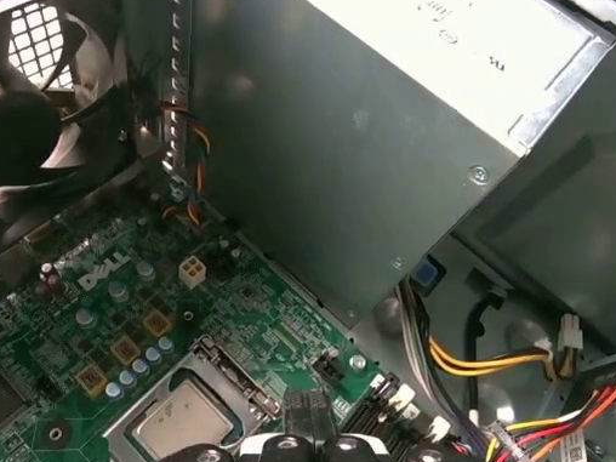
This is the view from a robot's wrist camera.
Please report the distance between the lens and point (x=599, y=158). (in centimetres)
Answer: 22.4 centimetres
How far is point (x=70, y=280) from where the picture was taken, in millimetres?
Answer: 227 millimetres
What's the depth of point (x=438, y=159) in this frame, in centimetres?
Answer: 15.4 centimetres
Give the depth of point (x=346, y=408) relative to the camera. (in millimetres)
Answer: 231 millimetres
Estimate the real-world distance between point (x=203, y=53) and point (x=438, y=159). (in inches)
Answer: 4.3 inches
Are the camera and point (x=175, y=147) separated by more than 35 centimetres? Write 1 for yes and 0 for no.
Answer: 0
